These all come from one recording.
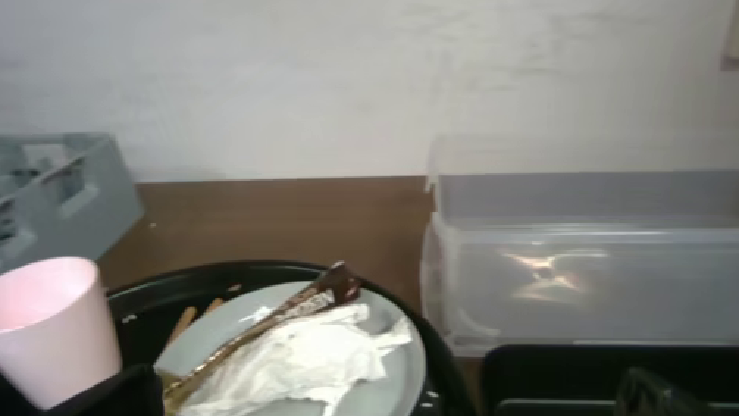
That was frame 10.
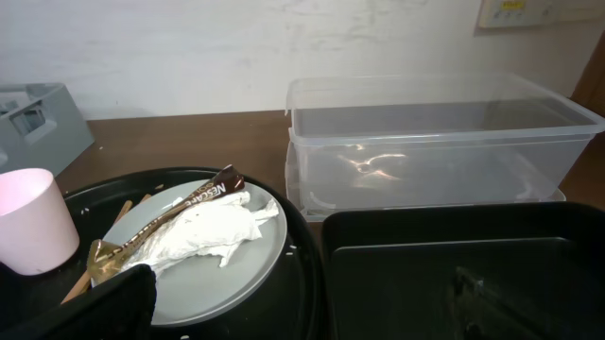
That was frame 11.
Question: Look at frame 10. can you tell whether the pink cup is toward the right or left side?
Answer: Left

